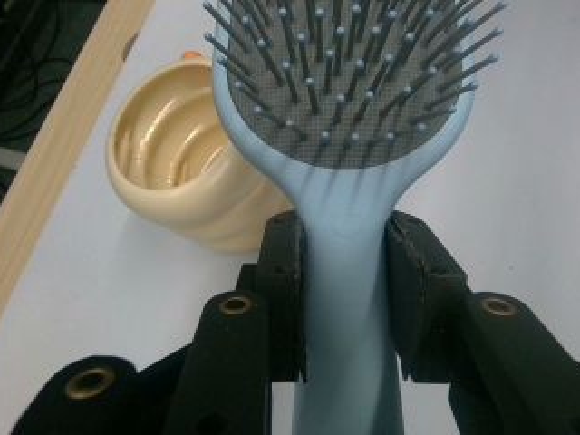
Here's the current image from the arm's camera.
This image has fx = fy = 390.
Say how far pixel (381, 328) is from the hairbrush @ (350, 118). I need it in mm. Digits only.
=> 47
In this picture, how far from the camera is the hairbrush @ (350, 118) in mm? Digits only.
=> 85
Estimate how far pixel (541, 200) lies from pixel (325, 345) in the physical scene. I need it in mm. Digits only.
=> 215
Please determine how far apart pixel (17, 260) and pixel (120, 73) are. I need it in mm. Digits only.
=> 206
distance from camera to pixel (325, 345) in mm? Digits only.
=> 85
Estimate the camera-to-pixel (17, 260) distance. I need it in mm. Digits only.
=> 386
